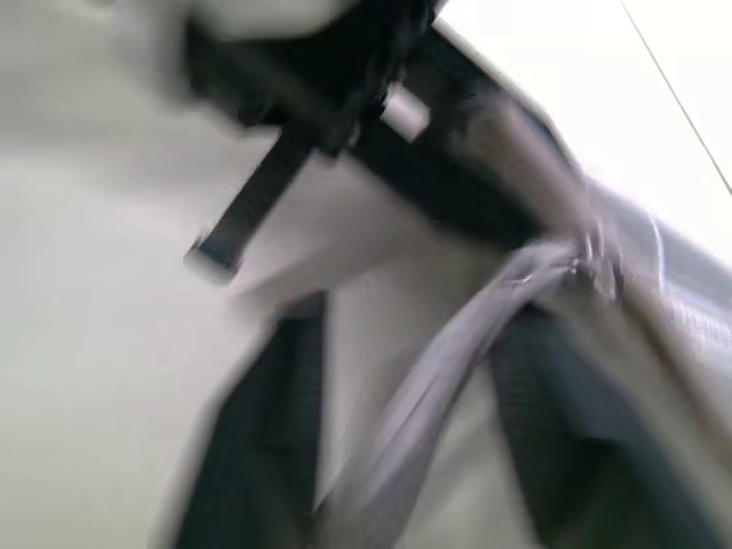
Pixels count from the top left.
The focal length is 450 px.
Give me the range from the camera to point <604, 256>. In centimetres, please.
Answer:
About 9cm
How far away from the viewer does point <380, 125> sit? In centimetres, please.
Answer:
About 11cm
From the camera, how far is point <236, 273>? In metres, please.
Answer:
About 0.12m
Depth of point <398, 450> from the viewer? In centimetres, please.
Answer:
About 7cm
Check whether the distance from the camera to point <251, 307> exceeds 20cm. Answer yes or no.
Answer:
No
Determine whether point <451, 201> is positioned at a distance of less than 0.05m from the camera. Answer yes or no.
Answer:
No
